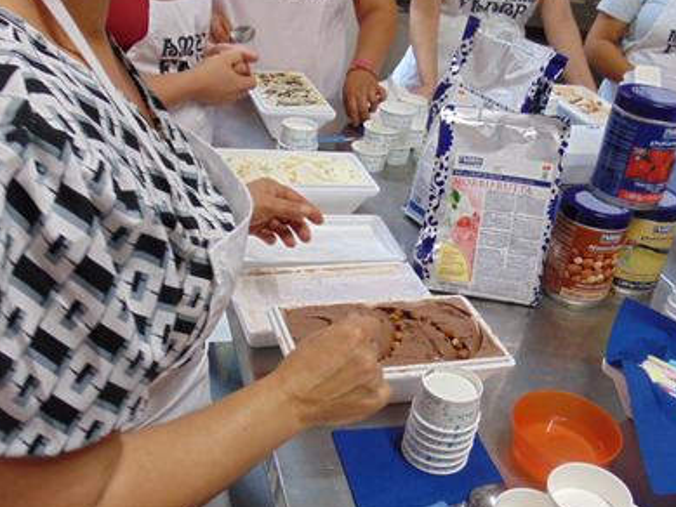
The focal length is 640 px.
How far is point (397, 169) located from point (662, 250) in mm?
803

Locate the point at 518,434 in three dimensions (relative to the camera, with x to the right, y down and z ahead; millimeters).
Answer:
(265, 266, 922)

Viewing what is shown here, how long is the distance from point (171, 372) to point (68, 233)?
0.43 m

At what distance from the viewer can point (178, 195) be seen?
0.79 m

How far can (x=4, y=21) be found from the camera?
0.62 metres

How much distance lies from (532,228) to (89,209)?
2.97ft

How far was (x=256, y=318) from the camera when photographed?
112 centimetres

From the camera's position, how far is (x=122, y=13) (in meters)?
1.61

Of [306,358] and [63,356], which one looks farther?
[306,358]

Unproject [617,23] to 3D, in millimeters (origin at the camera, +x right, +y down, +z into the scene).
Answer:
(1358, -1118, 3004)

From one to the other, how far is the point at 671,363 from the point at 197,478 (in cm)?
77

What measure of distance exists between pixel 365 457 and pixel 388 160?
112cm

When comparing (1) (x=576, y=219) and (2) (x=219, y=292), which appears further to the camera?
(1) (x=576, y=219)

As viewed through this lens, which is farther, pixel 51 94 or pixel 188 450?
pixel 188 450

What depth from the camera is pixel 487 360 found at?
1000 mm

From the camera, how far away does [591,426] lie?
38.6 inches

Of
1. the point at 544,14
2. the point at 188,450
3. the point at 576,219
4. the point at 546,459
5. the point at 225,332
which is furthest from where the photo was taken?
the point at 544,14

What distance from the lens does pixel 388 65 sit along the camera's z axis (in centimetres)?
453

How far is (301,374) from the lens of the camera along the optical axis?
822mm

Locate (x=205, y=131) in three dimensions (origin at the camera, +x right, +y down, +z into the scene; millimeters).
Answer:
(-367, -343, 1815)

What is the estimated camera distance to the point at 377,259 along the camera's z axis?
1.35m

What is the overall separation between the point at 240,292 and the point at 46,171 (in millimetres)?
644

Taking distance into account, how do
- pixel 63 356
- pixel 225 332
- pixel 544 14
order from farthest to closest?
pixel 544 14, pixel 225 332, pixel 63 356
